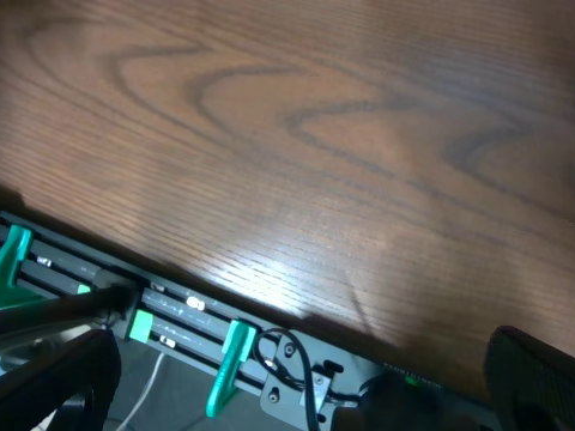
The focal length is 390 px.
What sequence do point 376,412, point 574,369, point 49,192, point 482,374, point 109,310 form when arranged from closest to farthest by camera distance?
1. point 574,369
2. point 376,412
3. point 482,374
4. point 109,310
5. point 49,192

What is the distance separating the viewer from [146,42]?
1.223 feet

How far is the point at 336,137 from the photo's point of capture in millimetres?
327

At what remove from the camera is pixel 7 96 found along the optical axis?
1.332ft

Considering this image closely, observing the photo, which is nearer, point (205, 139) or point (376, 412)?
point (376, 412)

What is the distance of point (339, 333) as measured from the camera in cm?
31.8

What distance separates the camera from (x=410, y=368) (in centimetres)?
30.4

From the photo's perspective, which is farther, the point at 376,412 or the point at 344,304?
the point at 344,304

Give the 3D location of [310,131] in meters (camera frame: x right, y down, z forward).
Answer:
(0.020, -0.072, 0.332)

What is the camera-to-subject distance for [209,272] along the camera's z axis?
346 millimetres

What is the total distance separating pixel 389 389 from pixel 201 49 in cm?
32.8

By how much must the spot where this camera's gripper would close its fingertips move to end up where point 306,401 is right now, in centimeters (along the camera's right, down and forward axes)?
(1.2, 10.8, 20.2)

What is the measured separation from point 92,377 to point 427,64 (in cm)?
31.9

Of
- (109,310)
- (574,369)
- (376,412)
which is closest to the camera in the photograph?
(574,369)

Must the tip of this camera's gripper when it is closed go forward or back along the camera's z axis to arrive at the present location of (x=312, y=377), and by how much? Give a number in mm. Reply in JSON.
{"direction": "forward", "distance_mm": 201}

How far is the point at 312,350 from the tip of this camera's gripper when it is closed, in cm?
21.6

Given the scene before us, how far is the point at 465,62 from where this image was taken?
30.6cm

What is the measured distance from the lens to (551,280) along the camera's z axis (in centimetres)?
28.5

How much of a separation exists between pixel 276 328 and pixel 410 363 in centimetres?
11.0

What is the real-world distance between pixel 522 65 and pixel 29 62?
46.3cm

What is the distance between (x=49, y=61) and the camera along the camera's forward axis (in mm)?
397

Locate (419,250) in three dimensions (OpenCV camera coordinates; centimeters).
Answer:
(10.6, 2.8, 30.7)

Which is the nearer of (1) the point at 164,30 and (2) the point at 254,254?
(2) the point at 254,254

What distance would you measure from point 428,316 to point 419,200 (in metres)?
0.092

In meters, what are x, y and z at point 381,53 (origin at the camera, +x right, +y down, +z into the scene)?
(0.079, -0.136, 0.322)

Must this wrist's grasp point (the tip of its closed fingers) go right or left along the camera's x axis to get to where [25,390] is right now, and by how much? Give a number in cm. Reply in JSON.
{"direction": "left", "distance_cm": 4.7}
